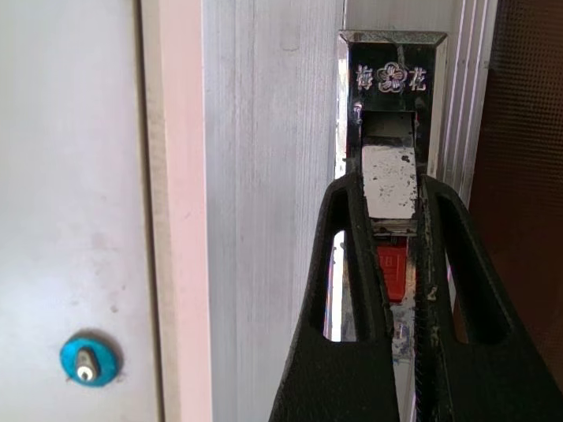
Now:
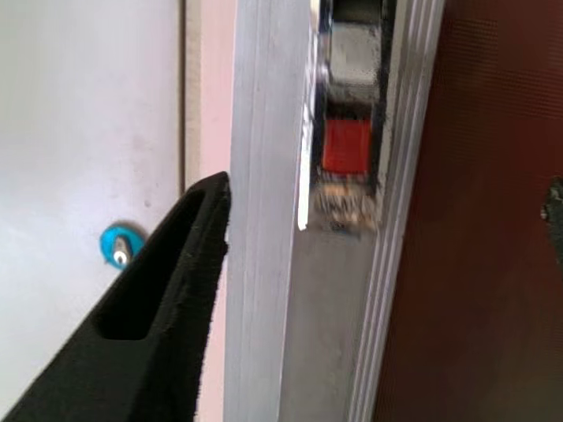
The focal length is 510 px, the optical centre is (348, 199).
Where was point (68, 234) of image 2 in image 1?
[23, 348]
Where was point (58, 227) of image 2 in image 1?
[10, 340]
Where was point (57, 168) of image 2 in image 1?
[6, 274]
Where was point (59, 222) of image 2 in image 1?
[11, 334]
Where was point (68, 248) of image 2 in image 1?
[23, 364]
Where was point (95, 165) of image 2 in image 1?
[50, 268]
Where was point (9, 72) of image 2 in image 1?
out of view
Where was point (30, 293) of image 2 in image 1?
out of view
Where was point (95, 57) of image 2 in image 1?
[45, 149]
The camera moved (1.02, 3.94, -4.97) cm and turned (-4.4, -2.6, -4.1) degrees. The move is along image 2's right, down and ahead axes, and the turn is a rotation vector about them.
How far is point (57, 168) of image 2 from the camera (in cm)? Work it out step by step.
Same point in image 1: (6, 274)
Lens distortion: small
Without the rotation = (6, 274) rotated by (4.4, 2.6, 4.1) degrees = (38, 210)
Disparity in y = 210 − 168 = 42 px
Pixels from centre = 210 − 199 = 11 px
Depth = (focal length × move down − pixels from centre × move ahead) ÷ disparity = (510 × 3.94 − 11 × (-4.97)) ÷ 42 = (2009.4 − (-54.67)) ÷ 42 = 2064.07 ÷ 42 = 49.1 cm
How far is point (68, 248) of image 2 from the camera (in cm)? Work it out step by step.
Same point in image 1: (23, 364)
Lens distortion: small
Without the rotation = (23, 364) rotated by (4.4, 2.6, 4.1) degrees = (52, 296)
Disparity in y = 296 − 248 = 48 px
Pixels from centre = 296 − 199 = 97 px
Depth = (focal length × move down − pixels from centre × move ahead) ÷ disparity = (510 × 3.94 − 97 × (-4.97)) ÷ 48 = (2009.4 − (-482.09)) ÷ 48 = 2491.49 ÷ 48 = 51.9 cm
